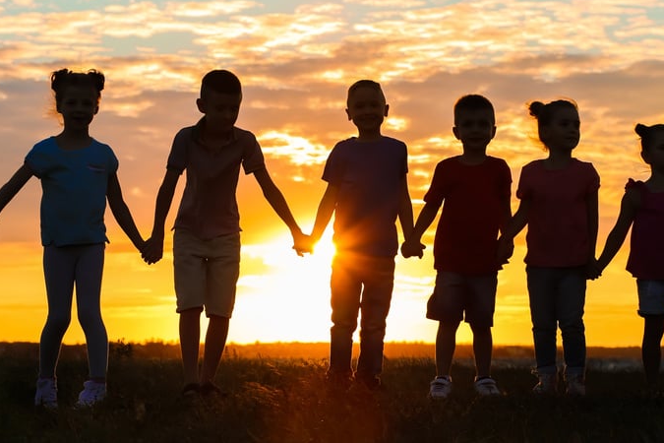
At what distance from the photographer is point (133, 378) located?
12.1m

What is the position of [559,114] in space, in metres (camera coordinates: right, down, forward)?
(2.36, -1.11, 11.67)

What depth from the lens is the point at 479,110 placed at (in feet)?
37.2

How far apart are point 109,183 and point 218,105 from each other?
129 centimetres

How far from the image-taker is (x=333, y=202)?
11.1 meters

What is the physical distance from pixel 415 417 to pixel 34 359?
770cm

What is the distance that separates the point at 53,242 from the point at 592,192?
537 cm

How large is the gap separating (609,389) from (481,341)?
1634mm

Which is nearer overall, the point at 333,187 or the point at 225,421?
the point at 225,421

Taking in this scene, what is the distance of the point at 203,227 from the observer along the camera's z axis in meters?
10.5

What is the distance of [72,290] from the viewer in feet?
34.2

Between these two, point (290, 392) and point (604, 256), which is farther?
point (604, 256)

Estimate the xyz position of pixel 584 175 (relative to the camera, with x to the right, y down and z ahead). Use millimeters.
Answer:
(2582, -468, 11522)

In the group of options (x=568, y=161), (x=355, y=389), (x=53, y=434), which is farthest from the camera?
(x=568, y=161)

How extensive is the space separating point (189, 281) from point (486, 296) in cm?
302

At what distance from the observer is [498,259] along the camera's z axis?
1141 cm

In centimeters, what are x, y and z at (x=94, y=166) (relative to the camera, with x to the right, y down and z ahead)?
(-221, -51, 1047)

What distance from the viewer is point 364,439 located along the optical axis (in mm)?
7834

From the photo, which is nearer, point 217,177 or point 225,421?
point 225,421

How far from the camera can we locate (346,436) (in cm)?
792

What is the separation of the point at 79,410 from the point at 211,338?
5.43 ft

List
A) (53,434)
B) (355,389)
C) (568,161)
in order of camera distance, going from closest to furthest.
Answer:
(53,434)
(355,389)
(568,161)

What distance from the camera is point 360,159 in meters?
11.0
